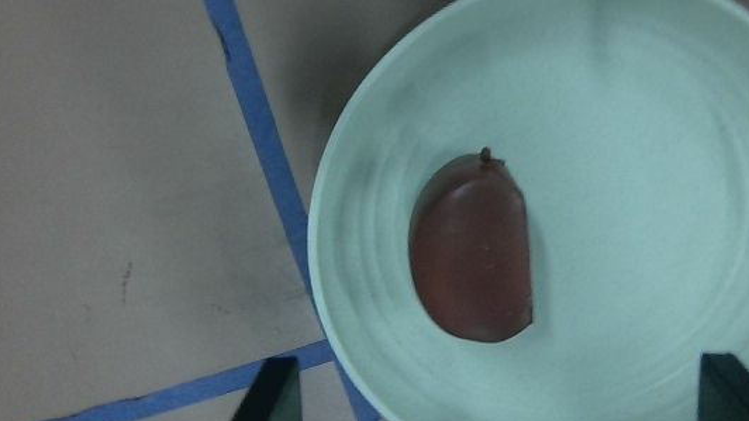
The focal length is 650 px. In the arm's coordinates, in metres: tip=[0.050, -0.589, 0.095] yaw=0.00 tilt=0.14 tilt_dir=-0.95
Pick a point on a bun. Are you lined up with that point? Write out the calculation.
Bun: pixel (476, 251)
Going straight down, the gripper lands at: (468, 275)
Error right in the picture ≈ 0.003 m
Error up in the picture ≈ 0.008 m
Picture right, in the arm's axes = (cos(yaw), sin(yaw)) = (cos(0.00), sin(0.00)) = (1.000, 0.000)
Picture up, in the arm's axes = (-sin(yaw), cos(yaw)) = (0.000, 1.000)
Move = error right × picture right + error up × picture up = 0.003 × (1.000, 0.000) + 0.008 × (0.000, 1.000) = (0.003, 0.008) m
Goal = tip + move = (0.050, -0.589) + (0.003, 0.008) = (0.053, -0.581) m
Distance to move = √(0.003² + 0.008²) = 0.009 m
Lined up (within 0.02 m)? 0.009 < 0.02, so yes
